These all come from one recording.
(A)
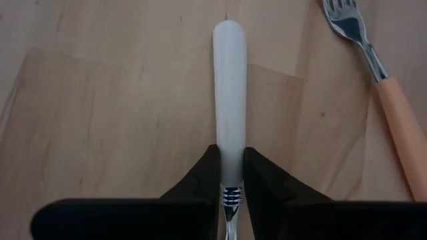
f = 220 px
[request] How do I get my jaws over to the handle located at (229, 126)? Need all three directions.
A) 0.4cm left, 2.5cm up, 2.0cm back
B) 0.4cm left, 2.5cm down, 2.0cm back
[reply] A) 0.4cm left, 2.5cm up, 2.0cm back
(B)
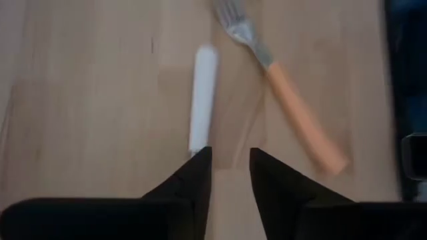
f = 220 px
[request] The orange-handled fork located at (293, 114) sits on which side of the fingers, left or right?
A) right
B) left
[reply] A) right
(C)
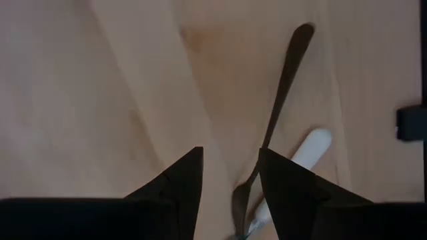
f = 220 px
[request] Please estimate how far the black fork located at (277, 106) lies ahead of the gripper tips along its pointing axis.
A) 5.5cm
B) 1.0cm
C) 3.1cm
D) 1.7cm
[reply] A) 5.5cm
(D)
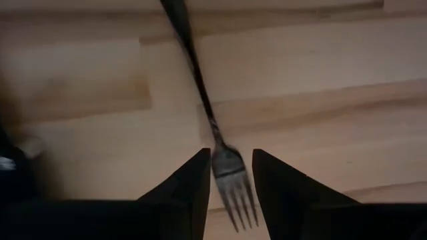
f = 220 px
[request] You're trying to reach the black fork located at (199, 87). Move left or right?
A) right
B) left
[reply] B) left
